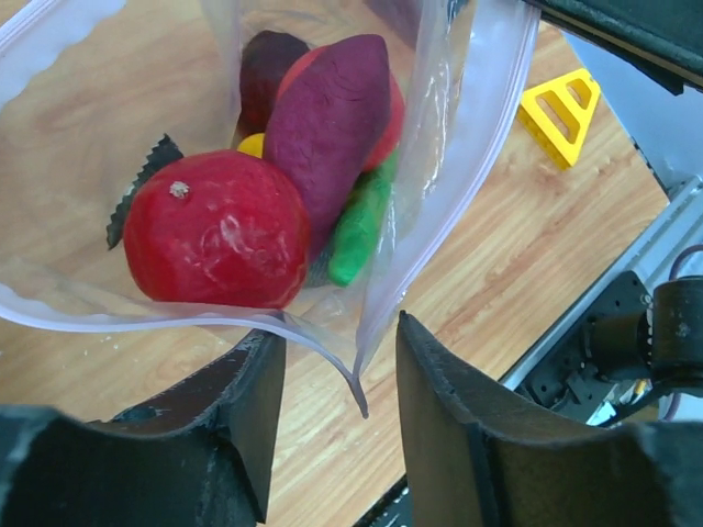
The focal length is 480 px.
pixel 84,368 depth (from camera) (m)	0.30
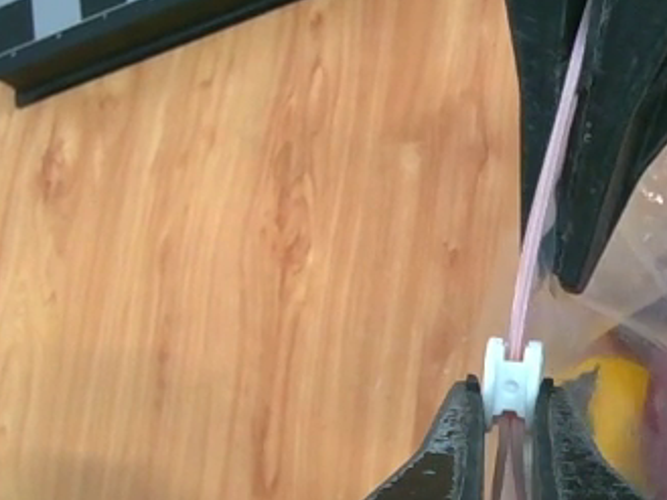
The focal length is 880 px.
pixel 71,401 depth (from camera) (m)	0.58
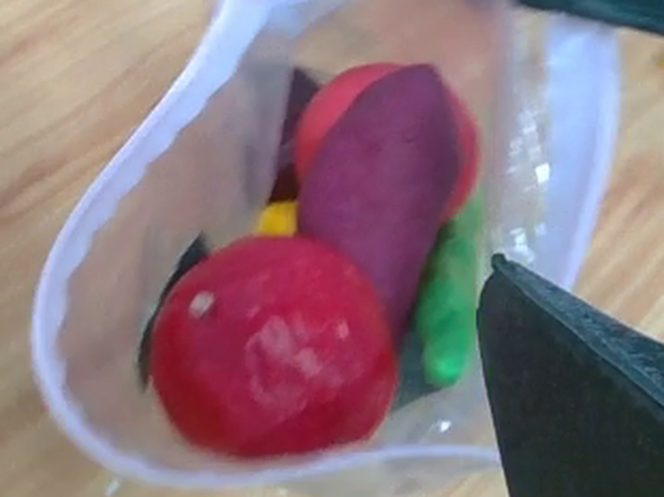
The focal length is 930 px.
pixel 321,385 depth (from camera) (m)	0.25
